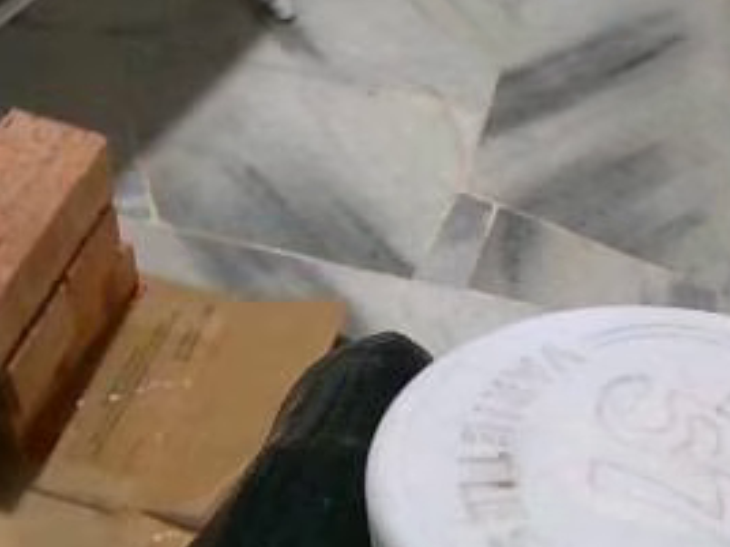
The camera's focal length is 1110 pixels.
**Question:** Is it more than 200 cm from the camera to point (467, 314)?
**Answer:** No.

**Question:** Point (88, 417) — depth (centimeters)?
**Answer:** 95.5 cm.

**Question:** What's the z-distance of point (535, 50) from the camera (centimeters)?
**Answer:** 129.6 cm.

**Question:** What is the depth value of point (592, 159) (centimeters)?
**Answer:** 118.4 cm.

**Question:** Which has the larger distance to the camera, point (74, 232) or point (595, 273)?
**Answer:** Point (595, 273).

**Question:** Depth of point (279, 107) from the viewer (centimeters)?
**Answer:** 120.5 cm.

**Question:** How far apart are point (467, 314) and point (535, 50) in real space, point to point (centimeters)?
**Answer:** 40.8 cm.

